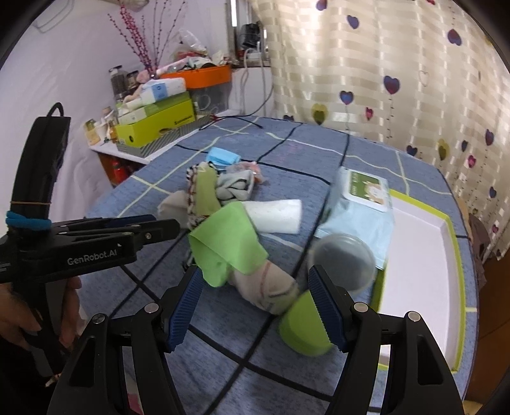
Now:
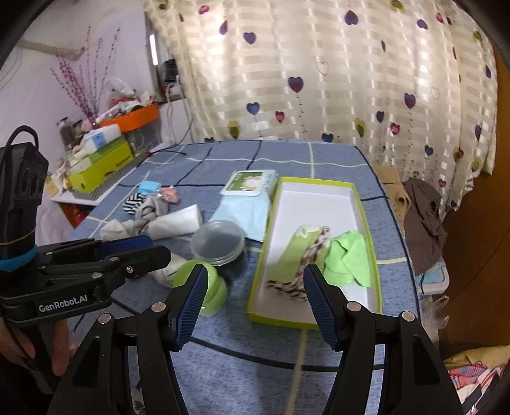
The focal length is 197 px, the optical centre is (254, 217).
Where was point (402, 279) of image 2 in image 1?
[470, 330]
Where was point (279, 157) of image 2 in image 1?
[371, 160]
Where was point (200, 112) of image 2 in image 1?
[285, 86]
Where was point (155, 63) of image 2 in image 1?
[234, 24]
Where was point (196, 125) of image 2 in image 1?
[277, 98]
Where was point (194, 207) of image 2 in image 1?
[299, 202]
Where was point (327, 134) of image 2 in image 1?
[412, 147]
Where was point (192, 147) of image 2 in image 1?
[269, 121]
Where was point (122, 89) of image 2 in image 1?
[192, 43]
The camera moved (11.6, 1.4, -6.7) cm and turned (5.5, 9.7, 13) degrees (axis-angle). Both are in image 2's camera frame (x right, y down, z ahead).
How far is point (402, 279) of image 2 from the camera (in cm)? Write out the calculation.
Same point in image 1: (470, 330)
Lens distortion: too large to triangulate
Depth ≈ 21.5 cm
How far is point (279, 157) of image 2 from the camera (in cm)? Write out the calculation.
Same point in image 1: (371, 160)
Lens distortion: too large to triangulate
Depth ≈ 54.2 cm
